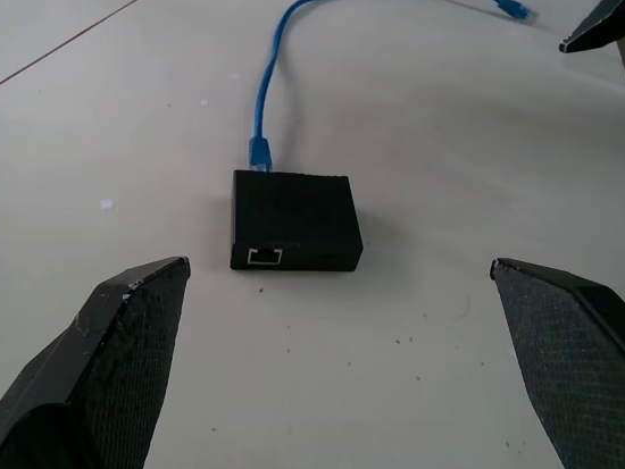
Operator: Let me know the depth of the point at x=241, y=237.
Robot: 7.2 inches.
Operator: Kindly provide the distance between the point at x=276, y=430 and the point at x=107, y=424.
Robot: 3.6 inches.
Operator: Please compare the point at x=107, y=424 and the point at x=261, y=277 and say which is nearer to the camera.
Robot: The point at x=107, y=424.
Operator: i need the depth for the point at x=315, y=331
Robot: 7.0 inches.
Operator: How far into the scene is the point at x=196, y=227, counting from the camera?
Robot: 8.0 inches.
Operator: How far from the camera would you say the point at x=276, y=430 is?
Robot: 5.6 inches.
